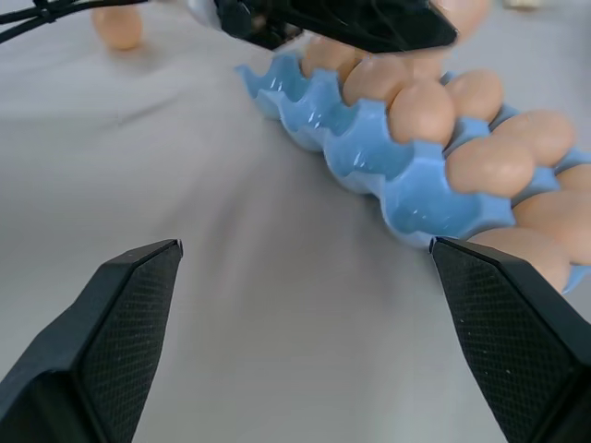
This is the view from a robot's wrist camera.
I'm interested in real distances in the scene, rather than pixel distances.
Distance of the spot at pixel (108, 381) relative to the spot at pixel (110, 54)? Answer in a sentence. That's roughly 0.322 m.
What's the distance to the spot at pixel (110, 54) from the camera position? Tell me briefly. Somewhere near 0.308 m.
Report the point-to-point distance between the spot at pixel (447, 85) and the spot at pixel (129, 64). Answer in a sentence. The distance is about 0.252 m.
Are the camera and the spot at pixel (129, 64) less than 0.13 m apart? no
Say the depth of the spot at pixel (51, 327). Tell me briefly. Roughly 0.061 m.
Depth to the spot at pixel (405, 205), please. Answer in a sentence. It's roughly 0.208 m from the lens.
